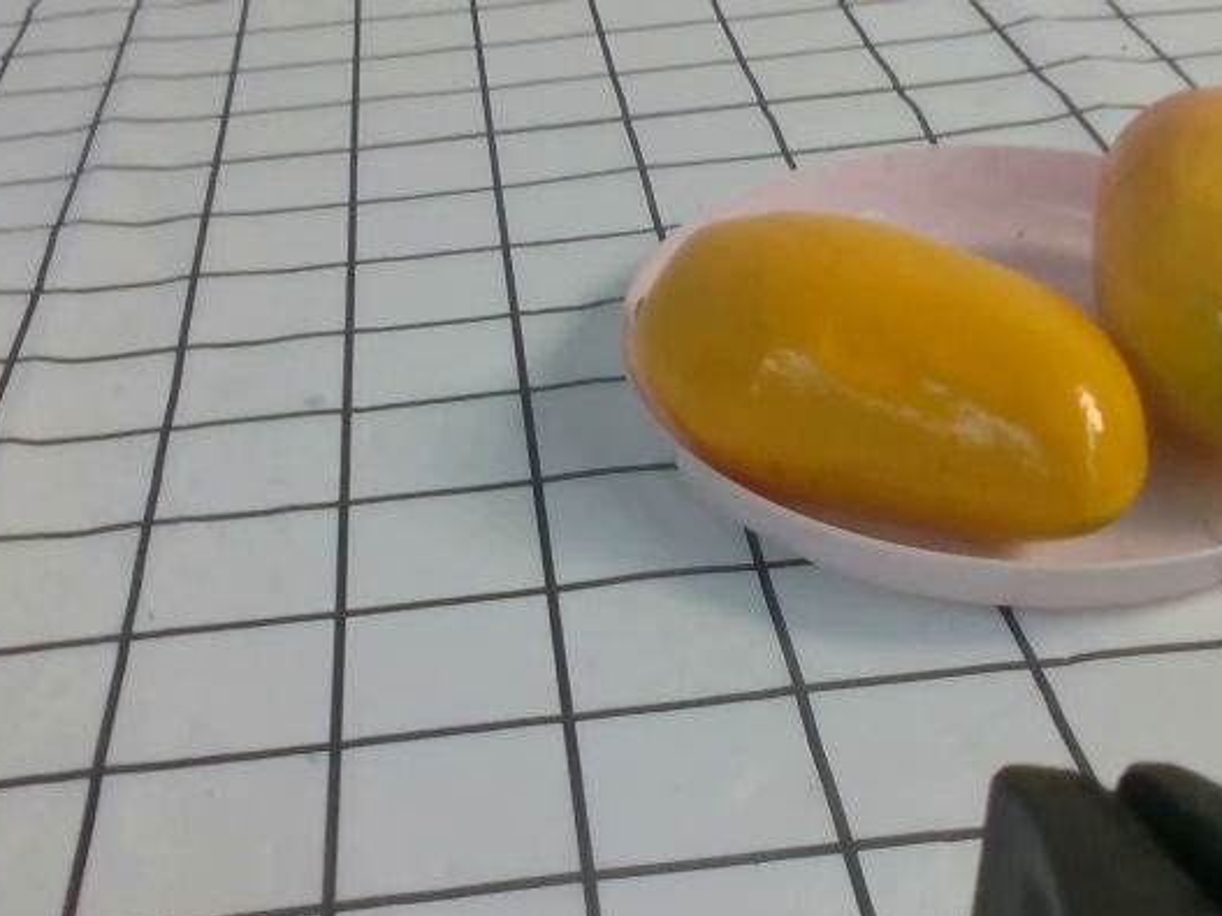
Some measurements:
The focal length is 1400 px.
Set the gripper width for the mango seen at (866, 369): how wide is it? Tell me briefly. The real width of the mango seen at (866, 369) is roughly 2.5 inches.
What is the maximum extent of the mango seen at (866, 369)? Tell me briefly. The actual length of the mango seen at (866, 369) is close to 4.5 inches.
